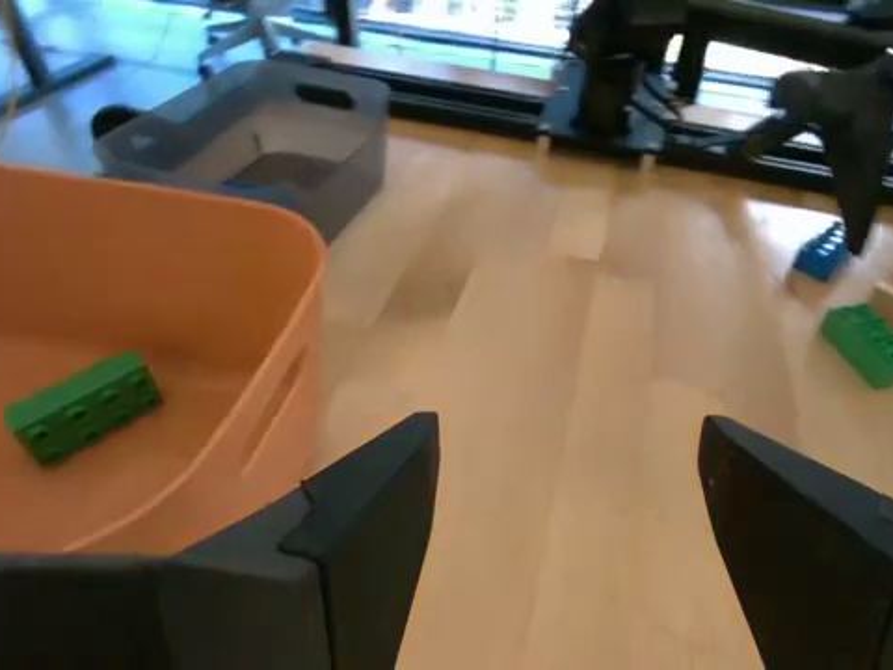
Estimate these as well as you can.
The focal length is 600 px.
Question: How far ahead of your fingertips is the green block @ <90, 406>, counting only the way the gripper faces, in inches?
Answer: 7.2

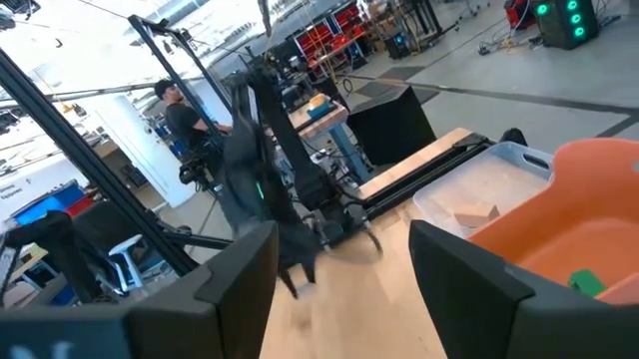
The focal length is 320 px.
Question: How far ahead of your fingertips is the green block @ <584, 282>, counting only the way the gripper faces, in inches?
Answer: 7.1

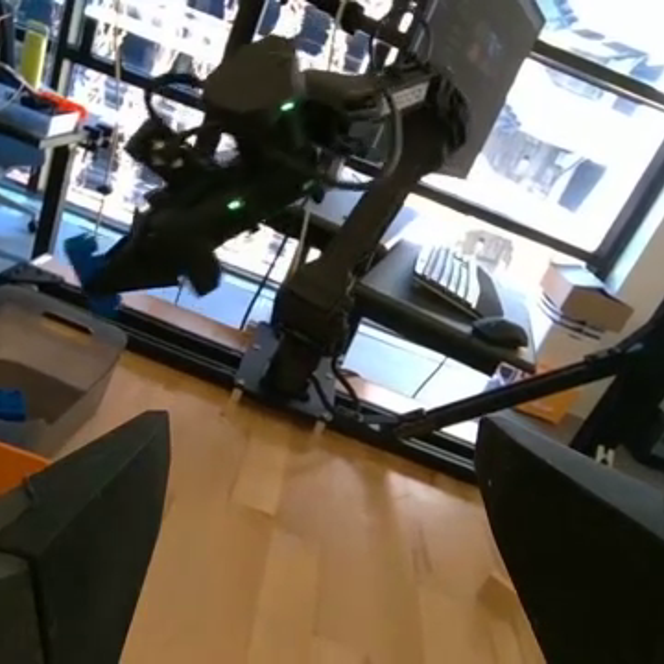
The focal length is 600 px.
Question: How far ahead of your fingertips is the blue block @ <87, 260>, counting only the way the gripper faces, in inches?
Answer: 15.0

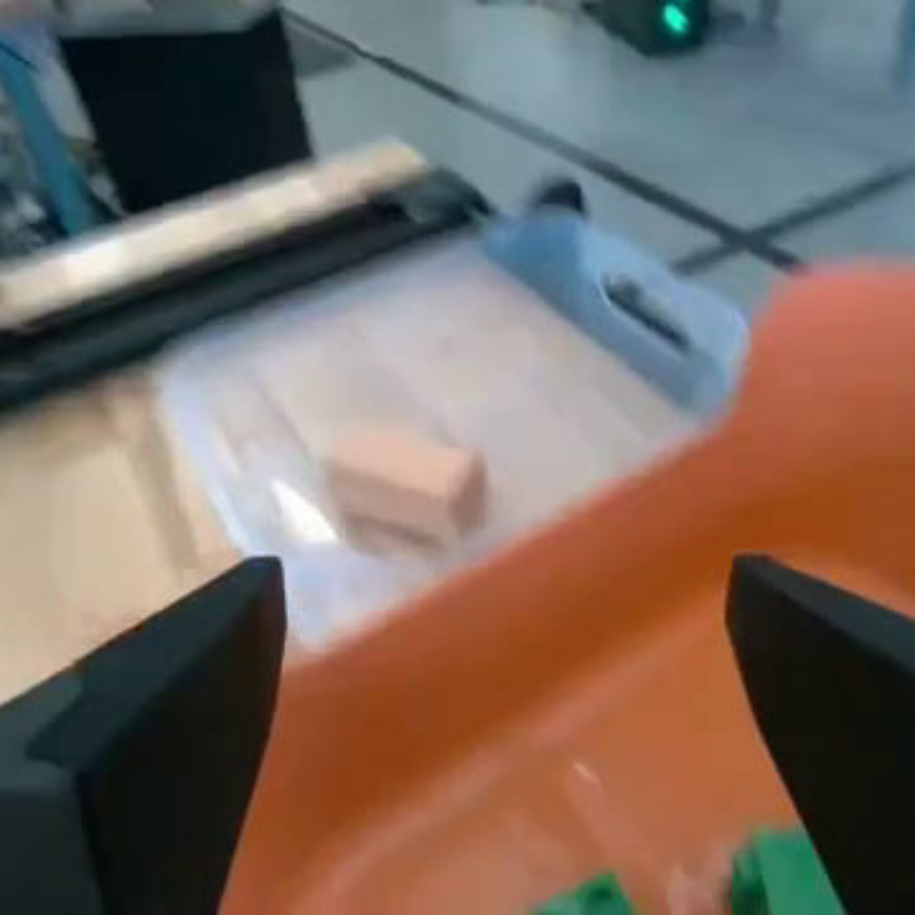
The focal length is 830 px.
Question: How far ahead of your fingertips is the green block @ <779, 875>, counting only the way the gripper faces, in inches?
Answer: 2.1

